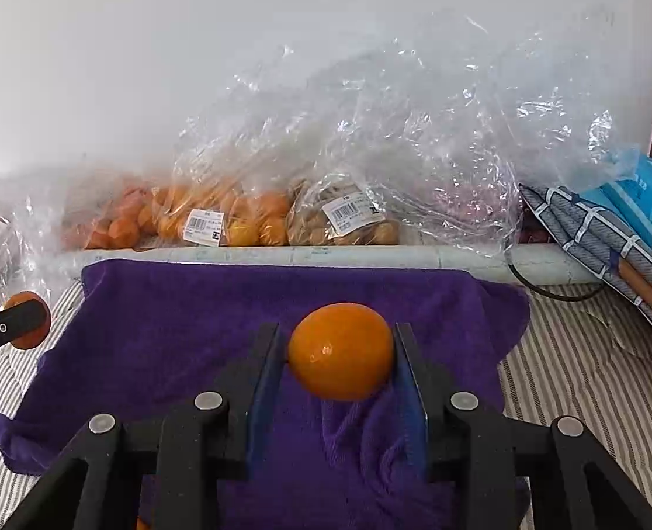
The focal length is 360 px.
Which one is closer to the lens, the point at (318, 157) or the point at (614, 248), in this image?
Answer: The point at (614, 248)
Which one is closer to the lens, the point at (322, 11) or the point at (367, 460), in this image?
Answer: The point at (367, 460)
Which one is closer to the lens, the point at (618, 376) or the point at (149, 66), in this image?
Answer: The point at (618, 376)
the camera and the point at (238, 430) less than 10 centimetres apart? Yes or no?
Answer: Yes
distance the point at (318, 157) and the point at (618, 376)
In centimetres, please. Round it.
Answer: About 35 centimetres
distance the point at (149, 66) and the point at (614, 248)
In centimetres, please. Round it.
Answer: About 52 centimetres
